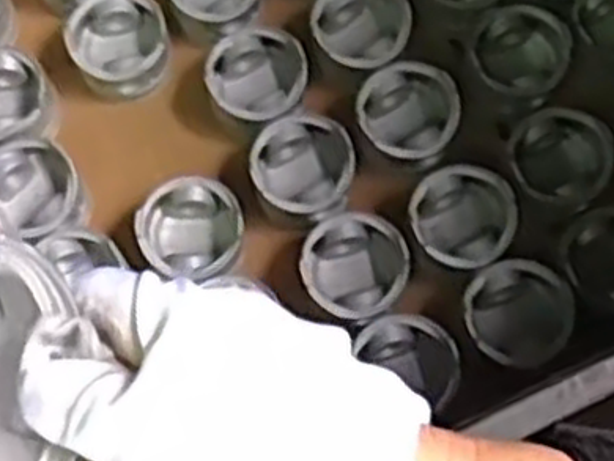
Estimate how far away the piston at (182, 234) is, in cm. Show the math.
Edge pixels: (133, 228), (244, 228)
Physical span ≈ 11.3 cm
Span in pixels = 244 - 133 = 111 px
Focal length ≈ 1080 px
Distance from the camera = focal length × physical span / span in pixels = 1080 × 11.3 / 111 = 109.9 cm
